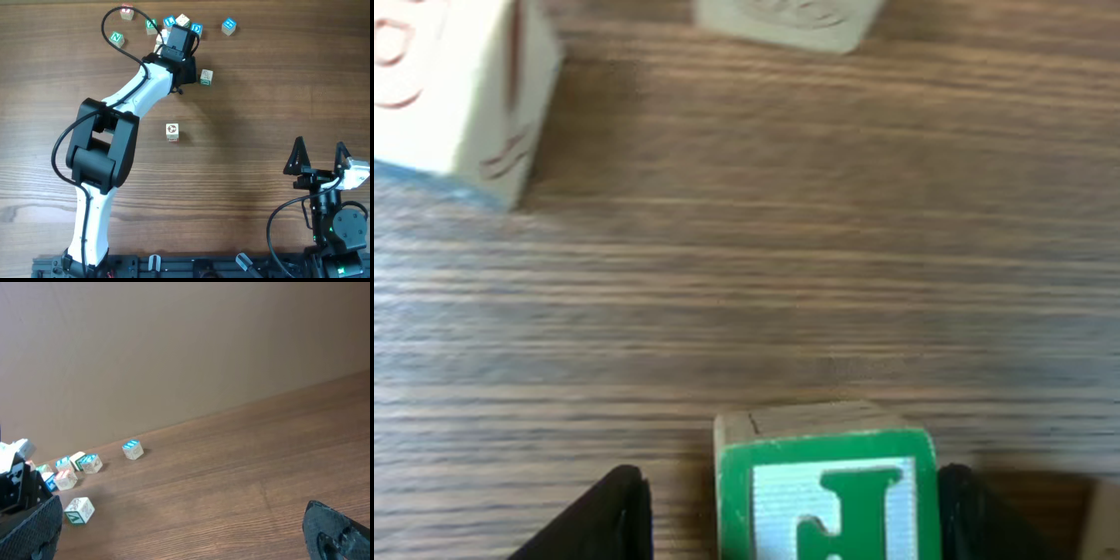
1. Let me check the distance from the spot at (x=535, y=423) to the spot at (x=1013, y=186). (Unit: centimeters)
Straight line: 10 centimetres.
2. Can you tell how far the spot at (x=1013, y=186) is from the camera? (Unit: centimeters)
It's about 12 centimetres away.
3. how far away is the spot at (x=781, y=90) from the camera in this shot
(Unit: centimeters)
About 12 centimetres.
